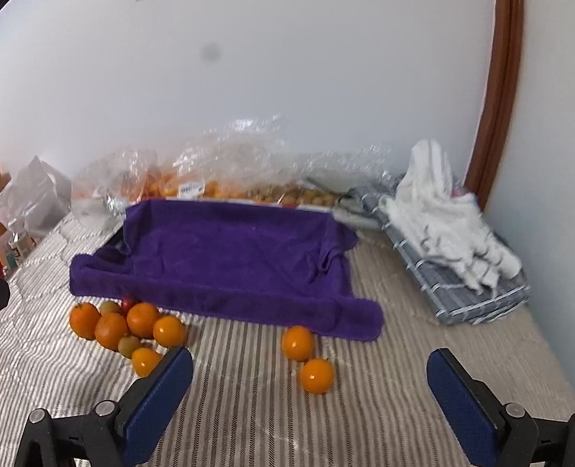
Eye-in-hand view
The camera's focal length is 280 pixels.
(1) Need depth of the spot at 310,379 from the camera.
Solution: about 0.218 m
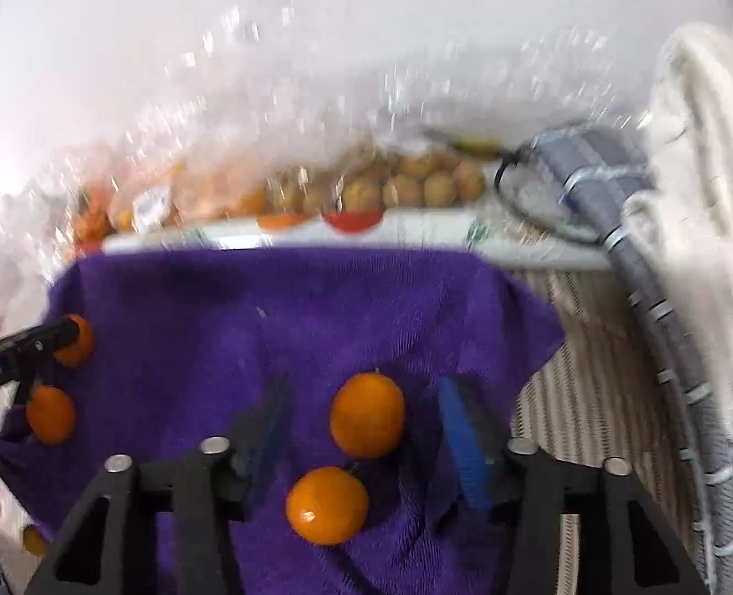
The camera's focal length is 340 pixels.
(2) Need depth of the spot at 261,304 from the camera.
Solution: about 0.192 m
